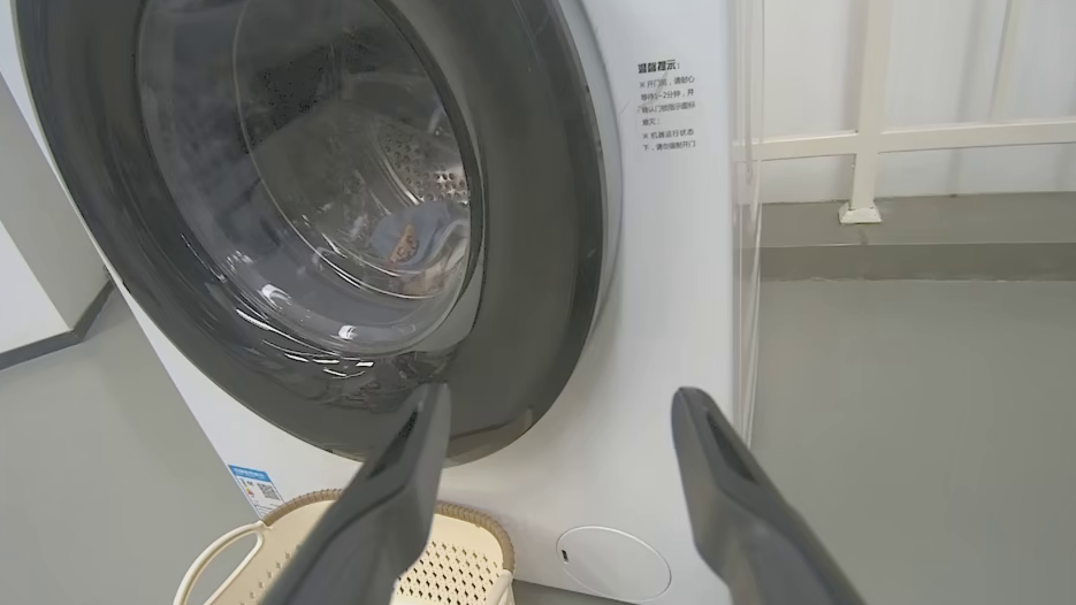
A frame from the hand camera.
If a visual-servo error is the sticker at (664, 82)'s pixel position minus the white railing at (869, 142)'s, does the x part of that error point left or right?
left

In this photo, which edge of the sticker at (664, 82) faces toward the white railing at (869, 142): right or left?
right

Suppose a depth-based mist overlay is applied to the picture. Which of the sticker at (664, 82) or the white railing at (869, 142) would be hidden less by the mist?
the sticker

